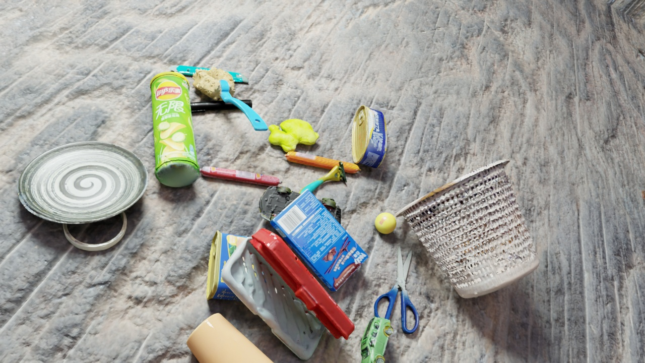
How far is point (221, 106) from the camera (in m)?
0.908
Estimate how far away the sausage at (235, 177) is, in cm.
83.4
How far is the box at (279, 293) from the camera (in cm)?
65.9
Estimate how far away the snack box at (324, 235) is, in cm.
77.6
